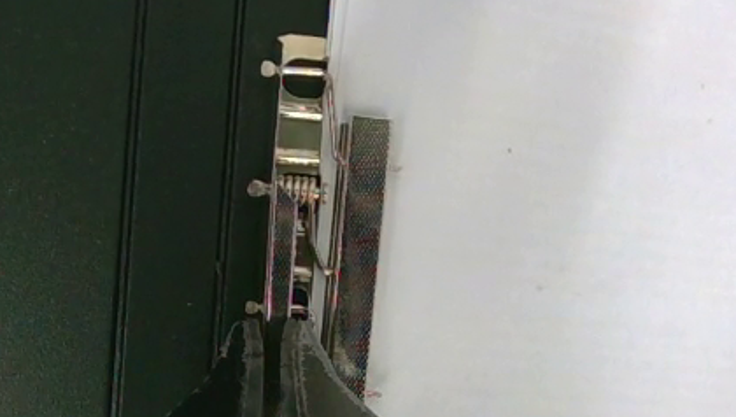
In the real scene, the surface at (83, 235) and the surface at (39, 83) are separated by 35 millimetres, point to point.
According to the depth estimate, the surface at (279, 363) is 116 millimetres from the camera.
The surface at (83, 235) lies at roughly 168 millimetres from the camera.
